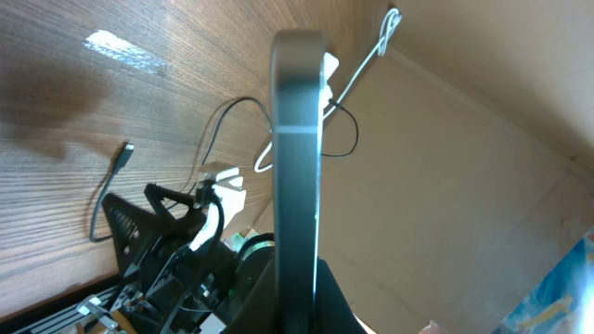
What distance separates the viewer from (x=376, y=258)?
99.9 cm

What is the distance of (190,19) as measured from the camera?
0.288 metres

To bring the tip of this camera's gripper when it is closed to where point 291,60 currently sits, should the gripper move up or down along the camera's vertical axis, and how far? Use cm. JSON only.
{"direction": "up", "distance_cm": 5.1}

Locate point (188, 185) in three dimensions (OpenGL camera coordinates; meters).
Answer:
(-0.181, -0.028, -0.500)

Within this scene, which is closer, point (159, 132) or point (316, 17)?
point (159, 132)

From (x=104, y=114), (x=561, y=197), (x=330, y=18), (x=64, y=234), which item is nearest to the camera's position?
(x=104, y=114)

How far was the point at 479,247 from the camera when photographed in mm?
940

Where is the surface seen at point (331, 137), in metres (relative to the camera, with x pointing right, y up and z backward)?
(0.116, 0.103, -1.018)

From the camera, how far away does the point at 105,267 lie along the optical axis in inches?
17.95

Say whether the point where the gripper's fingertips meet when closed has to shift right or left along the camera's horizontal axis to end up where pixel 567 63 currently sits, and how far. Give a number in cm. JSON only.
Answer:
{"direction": "right", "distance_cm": 49.5}

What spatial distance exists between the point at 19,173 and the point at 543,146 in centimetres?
116.0

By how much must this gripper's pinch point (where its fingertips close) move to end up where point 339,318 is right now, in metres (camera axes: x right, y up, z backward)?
(0.009, 0.004, 0.036)

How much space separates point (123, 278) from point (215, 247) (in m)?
0.304

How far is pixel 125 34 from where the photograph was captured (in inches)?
9.69

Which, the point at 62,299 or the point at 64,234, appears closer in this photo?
the point at 64,234

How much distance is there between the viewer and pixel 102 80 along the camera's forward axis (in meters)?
0.255

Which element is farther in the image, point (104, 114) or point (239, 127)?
point (239, 127)

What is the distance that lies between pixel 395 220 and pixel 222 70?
0.791 m

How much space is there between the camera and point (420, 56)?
2.884 feet

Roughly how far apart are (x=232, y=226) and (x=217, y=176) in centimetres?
64.4

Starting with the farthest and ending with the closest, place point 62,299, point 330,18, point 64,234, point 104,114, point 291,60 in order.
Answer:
point 330,18, point 62,299, point 64,234, point 104,114, point 291,60

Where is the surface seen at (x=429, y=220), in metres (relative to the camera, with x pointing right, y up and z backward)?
(0.423, -0.167, -0.962)

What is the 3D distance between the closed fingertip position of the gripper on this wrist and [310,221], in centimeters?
4.2

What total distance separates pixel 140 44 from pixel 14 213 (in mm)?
192

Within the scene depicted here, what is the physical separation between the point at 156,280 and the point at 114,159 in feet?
0.472

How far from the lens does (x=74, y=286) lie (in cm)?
42.3

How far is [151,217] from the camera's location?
27.9 cm
